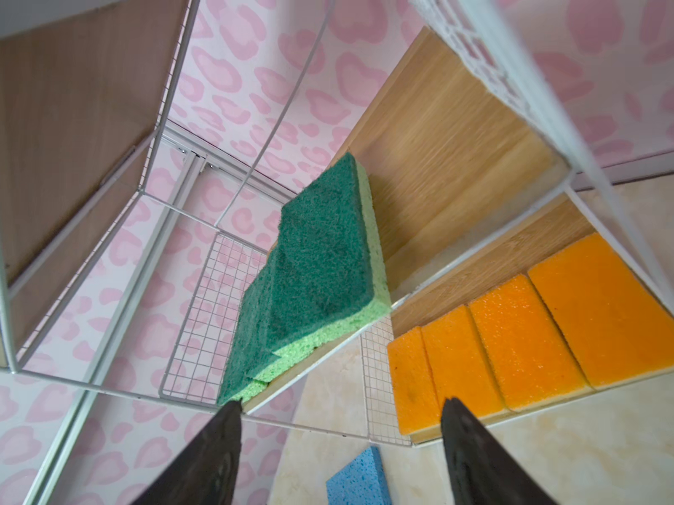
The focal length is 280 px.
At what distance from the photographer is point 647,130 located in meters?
0.274

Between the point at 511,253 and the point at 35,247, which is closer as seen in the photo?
the point at 35,247

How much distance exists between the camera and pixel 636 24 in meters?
0.209

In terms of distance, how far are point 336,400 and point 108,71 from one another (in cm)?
54.1

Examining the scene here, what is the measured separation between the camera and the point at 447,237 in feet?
0.389

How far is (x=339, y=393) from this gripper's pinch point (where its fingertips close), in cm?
49.1

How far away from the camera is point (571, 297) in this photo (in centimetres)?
26.2

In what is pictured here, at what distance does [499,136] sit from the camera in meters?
0.114

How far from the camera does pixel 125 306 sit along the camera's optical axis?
537 millimetres

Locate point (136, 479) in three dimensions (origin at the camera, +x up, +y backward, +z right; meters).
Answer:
(-0.427, -0.567, -0.401)

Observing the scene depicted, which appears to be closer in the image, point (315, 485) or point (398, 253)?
point (398, 253)

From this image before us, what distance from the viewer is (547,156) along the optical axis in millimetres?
96

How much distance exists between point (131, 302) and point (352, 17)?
57.4 cm

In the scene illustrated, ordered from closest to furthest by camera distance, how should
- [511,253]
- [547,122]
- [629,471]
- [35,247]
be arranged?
1. [547,122]
2. [35,247]
3. [629,471]
4. [511,253]

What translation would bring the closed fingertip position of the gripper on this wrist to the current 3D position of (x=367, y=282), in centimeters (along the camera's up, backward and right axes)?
(3.8, -3.5, 1.4)

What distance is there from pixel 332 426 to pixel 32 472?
528mm

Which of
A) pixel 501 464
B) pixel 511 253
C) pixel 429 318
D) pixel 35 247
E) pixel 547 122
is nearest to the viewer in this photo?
pixel 501 464

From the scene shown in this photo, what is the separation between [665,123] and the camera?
0.262 metres

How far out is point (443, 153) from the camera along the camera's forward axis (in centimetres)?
14.0

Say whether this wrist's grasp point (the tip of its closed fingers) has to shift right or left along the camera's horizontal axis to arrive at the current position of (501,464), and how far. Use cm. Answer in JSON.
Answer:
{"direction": "right", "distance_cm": 3.8}

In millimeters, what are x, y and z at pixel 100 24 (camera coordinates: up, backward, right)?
(90, -120, -99)

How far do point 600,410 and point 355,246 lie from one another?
0.908ft

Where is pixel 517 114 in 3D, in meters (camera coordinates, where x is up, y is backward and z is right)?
(0.050, -0.109, 0.070)

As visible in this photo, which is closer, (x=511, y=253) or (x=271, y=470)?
(x=511, y=253)

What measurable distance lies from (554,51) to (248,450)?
0.840 meters

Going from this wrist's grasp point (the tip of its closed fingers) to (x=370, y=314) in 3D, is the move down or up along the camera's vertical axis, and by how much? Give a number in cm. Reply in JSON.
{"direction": "up", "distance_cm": 2.3}

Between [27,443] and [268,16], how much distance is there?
0.743 metres
